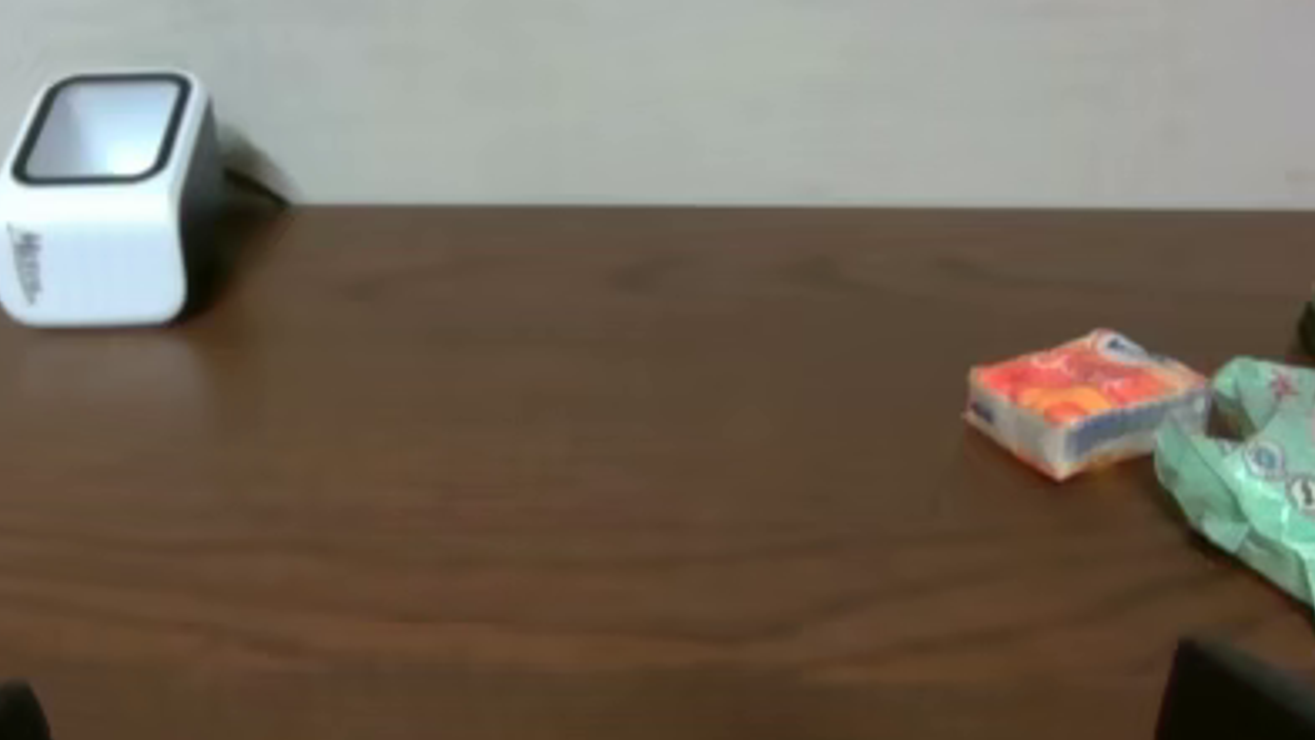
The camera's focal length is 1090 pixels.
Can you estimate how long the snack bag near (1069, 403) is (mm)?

78 millimeters

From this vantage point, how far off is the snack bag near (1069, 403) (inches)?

15.4 inches

